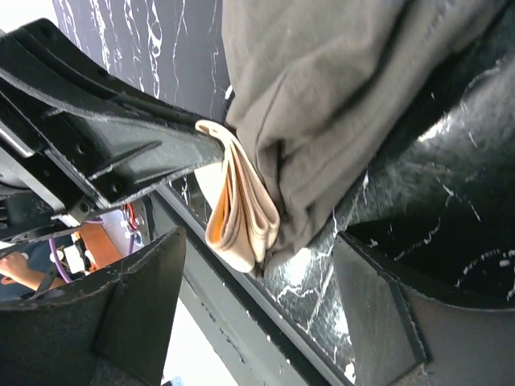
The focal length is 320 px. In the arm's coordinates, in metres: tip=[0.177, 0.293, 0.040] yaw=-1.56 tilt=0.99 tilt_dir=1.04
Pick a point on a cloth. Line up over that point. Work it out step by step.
Cloth: pixel (244, 221)
Spot straight below the gripper: (274, 230)
Offset right in the image: about -0.015 m
Offset up in the image: about 0.000 m
Image right, in the arm's axes = (cos(yaw), sin(yaw)) = (cos(-1.56), sin(-1.56)) = (0.011, -1.000)
Image up, in the arm's axes = (-sin(yaw), cos(yaw)) = (1.000, 0.011)
Move = offset right * image right + offset up * image up = -0.015 * (0.011, -1.000) + 0.000 * (1.000, 0.011) = (0.000, 0.015) m
Target = tip + move = (0.177, 0.293) + (0.000, 0.015) = (0.177, 0.308) m
Distance to move = sqrt(0.000^2 + 0.015^2) = 0.015 m
Lined up to begin with (within 0.02 m)? 0.015 < 0.02, so yes
